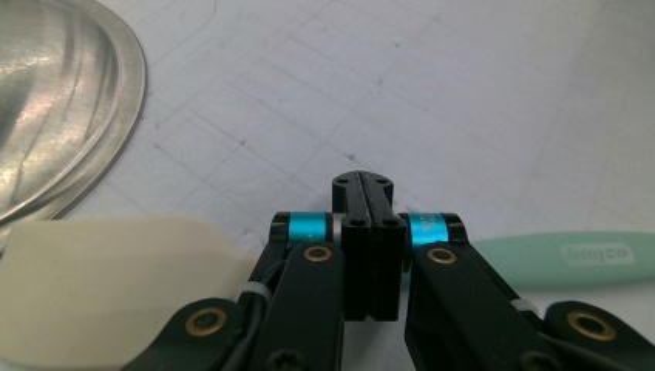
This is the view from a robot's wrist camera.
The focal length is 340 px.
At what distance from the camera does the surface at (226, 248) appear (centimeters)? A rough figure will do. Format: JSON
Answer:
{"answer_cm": 10}
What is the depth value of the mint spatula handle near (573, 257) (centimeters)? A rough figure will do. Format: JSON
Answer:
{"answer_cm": 9}
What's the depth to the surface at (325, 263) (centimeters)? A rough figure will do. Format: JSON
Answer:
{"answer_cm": 7}
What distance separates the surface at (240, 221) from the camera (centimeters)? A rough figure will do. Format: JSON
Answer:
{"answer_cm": 11}
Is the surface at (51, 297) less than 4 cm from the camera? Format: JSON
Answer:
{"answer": false}
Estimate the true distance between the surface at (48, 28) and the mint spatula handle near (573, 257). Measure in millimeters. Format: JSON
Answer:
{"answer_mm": 208}
